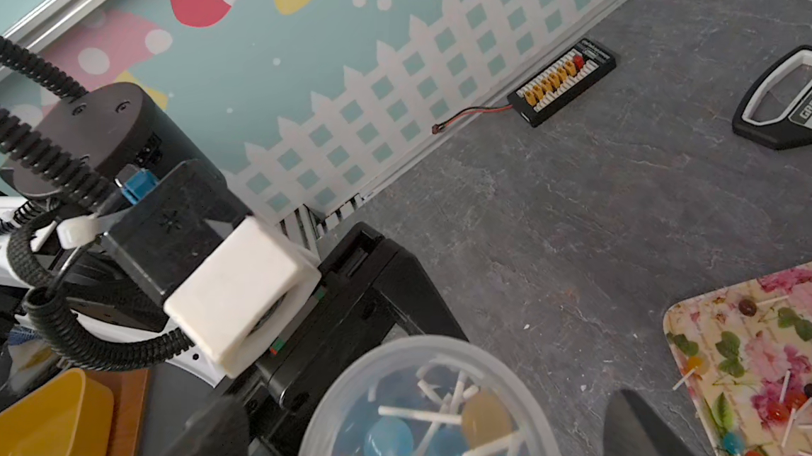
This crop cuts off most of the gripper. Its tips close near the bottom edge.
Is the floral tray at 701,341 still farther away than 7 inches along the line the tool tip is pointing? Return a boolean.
true

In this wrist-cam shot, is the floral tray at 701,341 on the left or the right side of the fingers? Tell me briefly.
Right!

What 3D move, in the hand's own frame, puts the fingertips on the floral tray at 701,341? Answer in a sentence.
Move 10.0 inches right, 9.4 inches down and 10.2 inches forward.

